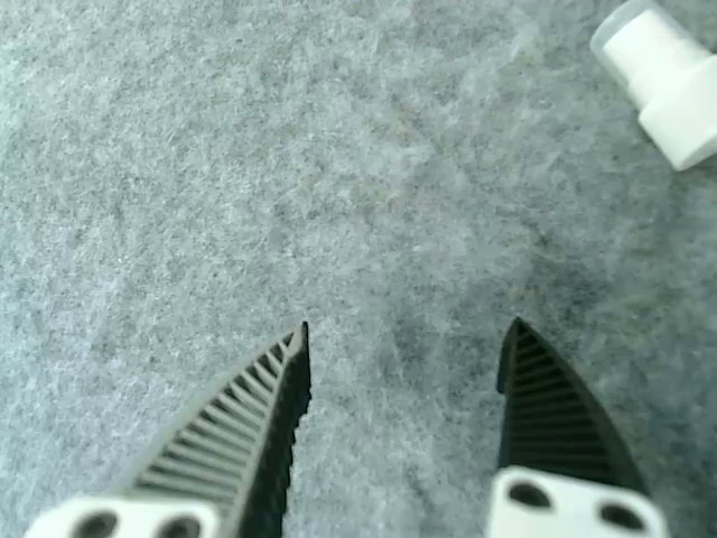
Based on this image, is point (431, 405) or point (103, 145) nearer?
point (431, 405)

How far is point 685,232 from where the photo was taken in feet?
0.428

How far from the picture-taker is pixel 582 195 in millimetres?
139

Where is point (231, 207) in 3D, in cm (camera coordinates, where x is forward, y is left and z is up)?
(17.3, 4.3, 2.3)

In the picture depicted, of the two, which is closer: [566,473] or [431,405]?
[566,473]

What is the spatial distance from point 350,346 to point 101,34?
167 mm

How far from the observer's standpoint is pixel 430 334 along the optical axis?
0.146 meters

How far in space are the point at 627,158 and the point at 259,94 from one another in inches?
4.67

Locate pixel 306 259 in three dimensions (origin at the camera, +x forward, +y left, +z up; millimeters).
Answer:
(161, 16, 5)

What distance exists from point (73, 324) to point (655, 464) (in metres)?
0.190

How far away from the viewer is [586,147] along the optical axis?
14.0cm

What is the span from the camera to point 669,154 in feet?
0.412

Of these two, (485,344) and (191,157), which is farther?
(191,157)

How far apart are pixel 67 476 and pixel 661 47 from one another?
221mm

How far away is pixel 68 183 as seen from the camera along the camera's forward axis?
19.8 cm

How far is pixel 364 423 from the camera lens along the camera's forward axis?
5.79 inches

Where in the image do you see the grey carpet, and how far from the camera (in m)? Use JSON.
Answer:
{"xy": [336, 168], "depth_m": 0.163}

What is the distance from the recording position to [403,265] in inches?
5.95
